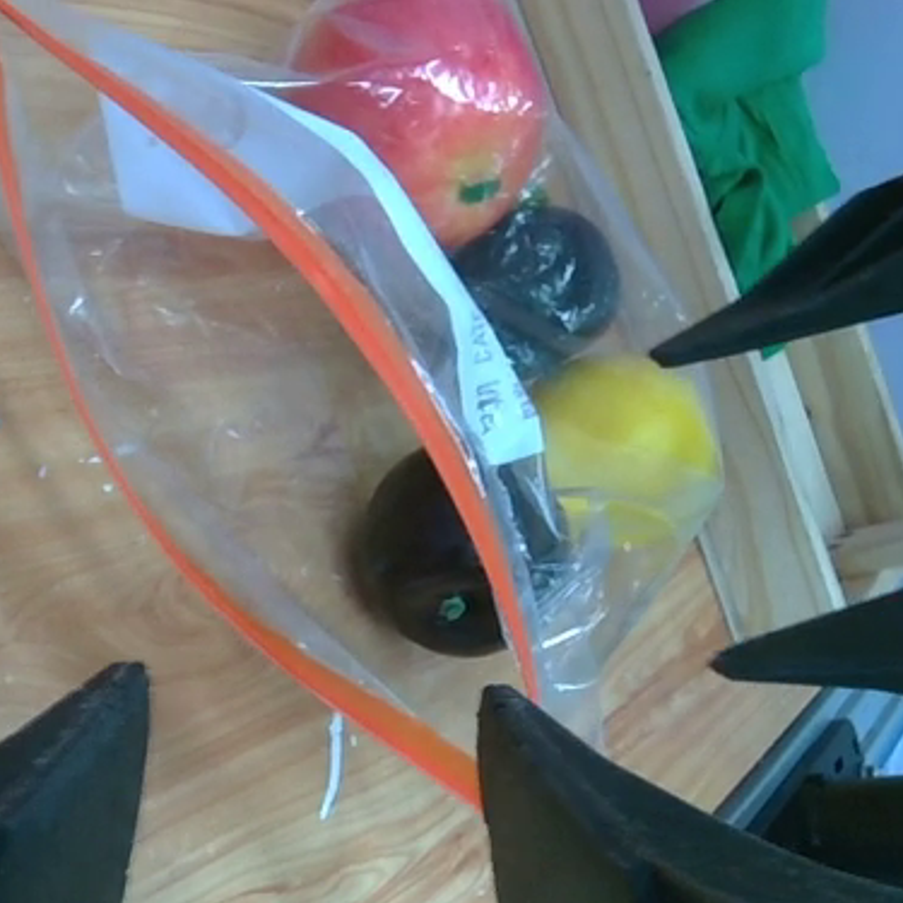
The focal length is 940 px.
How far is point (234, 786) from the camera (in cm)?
25.0
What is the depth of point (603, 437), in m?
0.314
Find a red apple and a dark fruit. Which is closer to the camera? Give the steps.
Red apple: pixel (432, 78), depth ≈ 26.5 cm
Dark fruit: pixel (538, 273), depth ≈ 31.1 cm
Comparison: 26.5 < 31.1
Closer to the camera: red apple
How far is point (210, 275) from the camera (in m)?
0.282
